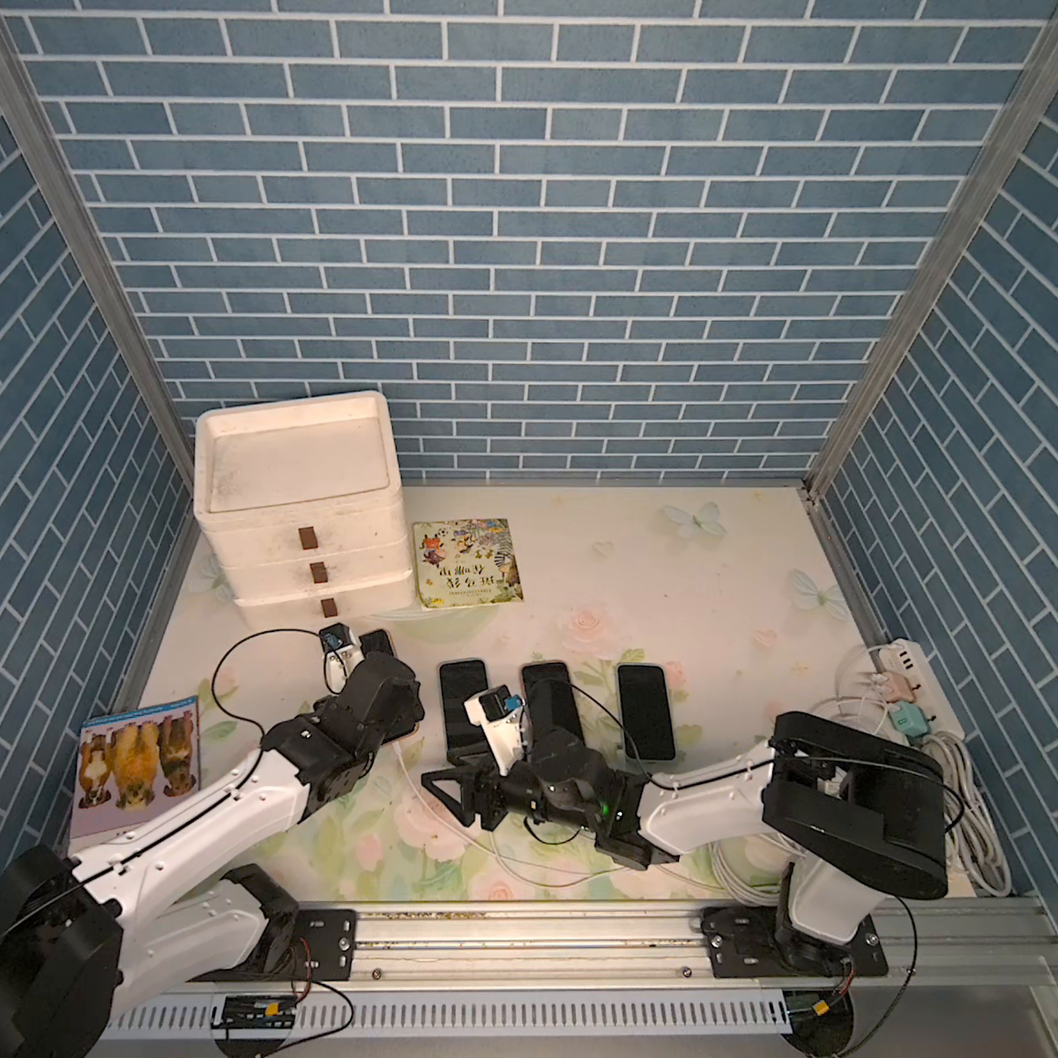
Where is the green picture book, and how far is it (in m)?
(467, 562), 1.114 m
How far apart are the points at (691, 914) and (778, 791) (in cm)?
42.6
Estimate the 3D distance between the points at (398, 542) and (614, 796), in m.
0.453
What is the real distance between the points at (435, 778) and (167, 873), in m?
0.335
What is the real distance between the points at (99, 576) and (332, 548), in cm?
34.8
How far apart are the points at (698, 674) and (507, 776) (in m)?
0.402
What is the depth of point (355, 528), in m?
0.893
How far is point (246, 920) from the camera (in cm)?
61.2
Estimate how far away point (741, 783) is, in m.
0.529
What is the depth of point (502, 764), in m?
0.731
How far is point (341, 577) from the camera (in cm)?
97.0
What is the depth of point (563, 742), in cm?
66.1
